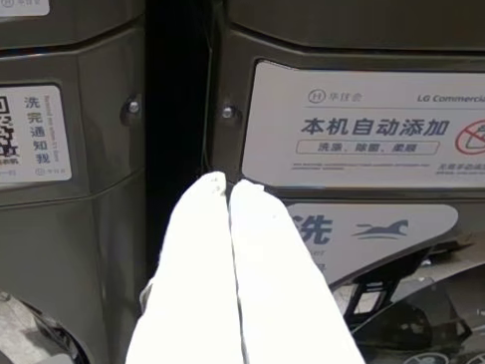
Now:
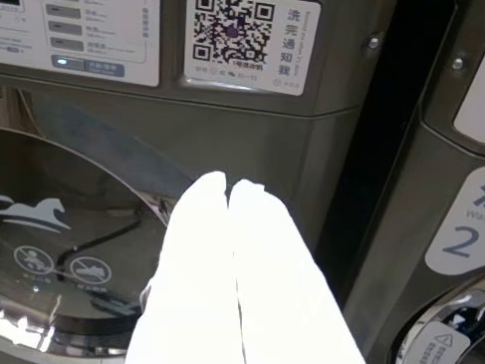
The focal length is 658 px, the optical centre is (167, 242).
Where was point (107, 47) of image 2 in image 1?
out of view
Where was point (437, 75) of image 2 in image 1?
[212, 125]
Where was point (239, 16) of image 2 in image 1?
out of view
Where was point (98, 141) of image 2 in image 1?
out of view
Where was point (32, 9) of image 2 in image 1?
out of view
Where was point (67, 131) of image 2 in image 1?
out of view
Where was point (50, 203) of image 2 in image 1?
out of view
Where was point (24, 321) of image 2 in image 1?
out of view
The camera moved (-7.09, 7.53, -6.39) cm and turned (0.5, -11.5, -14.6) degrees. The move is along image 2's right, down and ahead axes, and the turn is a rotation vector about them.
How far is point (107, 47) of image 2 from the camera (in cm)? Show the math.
In image 1: out of view, so can't triangulate
Depth by eye ≈ 53.3 cm
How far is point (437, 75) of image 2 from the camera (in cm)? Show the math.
In image 1: (212, 125)
Lens distortion: small
Without the rotation = (212, 125) rotated by (-0.5, 11.5, 14.6) degrees = (376, 159)
Shift in y = 159 - 75 = 84 px
Pixels from centre = 159 - 242 = -83 px
Depth = (focal length · move down - pixels from centre · move ahead) / shift = (658 · 7.53 - (-83) · (-6.39)) / 84 = (4954.74 - 530.37) / 84 = 4424.37 / 84 = 52.7 cm
